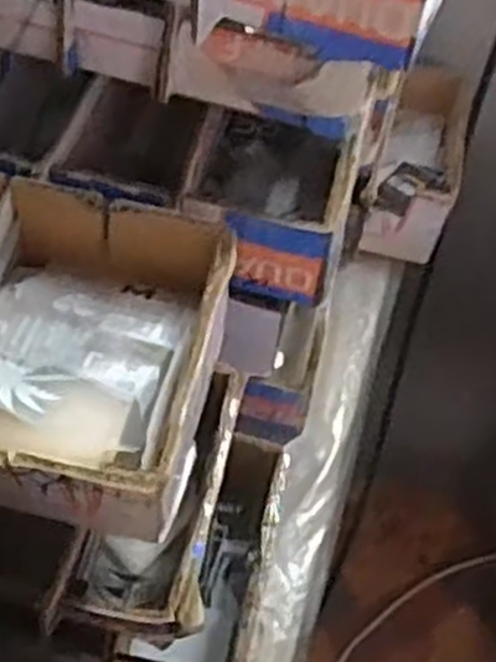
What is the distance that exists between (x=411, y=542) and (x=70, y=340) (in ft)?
3.45

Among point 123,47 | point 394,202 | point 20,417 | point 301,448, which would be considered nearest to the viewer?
point 20,417

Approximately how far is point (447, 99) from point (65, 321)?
1.519 ft

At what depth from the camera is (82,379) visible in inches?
18.49

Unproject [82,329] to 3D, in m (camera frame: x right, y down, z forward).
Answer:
(-0.089, -0.001, 0.488)

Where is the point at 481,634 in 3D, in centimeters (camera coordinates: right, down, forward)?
(34.7, 45.2, 138.3)

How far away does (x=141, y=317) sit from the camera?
0.49 m

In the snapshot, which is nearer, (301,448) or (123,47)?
(123,47)

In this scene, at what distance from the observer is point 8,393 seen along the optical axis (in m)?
0.46

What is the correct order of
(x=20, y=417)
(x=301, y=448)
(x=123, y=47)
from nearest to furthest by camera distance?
(x=20, y=417)
(x=123, y=47)
(x=301, y=448)

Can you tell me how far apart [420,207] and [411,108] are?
152 mm

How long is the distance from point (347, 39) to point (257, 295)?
6.96 inches

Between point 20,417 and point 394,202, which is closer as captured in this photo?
point 20,417

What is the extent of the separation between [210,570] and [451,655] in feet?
2.92

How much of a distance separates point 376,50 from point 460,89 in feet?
1.31

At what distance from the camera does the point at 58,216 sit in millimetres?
496

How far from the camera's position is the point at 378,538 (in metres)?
1.40

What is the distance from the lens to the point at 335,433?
2.265ft

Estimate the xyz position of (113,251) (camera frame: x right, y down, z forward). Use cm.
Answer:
(-7.6, -4.5, 51.2)

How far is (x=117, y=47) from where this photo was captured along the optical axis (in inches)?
20.27

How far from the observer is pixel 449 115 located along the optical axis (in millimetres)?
809
